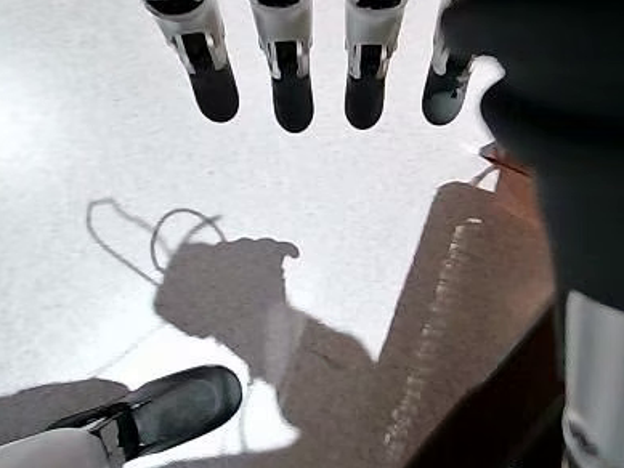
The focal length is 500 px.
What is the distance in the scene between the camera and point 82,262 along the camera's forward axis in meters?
0.496

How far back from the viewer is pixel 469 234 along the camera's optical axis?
1.981ft

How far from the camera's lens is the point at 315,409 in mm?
524

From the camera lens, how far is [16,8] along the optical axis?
0.521 meters

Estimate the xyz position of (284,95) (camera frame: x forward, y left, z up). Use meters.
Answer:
(0.185, 0.010, 0.050)

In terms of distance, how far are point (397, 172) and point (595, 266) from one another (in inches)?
21.22

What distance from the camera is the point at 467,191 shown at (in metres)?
0.618

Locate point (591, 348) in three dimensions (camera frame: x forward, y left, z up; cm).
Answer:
(7.7, -4.2, -1.8)

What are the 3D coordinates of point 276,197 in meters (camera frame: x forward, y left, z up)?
(0.556, 0.039, 0.040)

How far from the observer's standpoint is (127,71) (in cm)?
54.0

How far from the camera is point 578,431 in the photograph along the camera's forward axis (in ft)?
0.292

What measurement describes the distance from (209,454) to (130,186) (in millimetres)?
285

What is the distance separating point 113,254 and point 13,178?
0.118 m

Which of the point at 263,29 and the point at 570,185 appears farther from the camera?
the point at 263,29

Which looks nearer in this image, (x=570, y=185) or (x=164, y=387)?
(x=570, y=185)

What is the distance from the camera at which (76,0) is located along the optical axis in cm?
53.9

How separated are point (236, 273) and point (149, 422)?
168mm

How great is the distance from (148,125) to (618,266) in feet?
1.735

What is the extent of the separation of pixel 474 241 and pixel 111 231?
0.408m

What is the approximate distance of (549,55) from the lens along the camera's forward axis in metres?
0.057

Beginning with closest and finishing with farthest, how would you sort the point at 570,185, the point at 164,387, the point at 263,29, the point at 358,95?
the point at 570,185
the point at 263,29
the point at 358,95
the point at 164,387

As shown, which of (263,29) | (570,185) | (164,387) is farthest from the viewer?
(164,387)
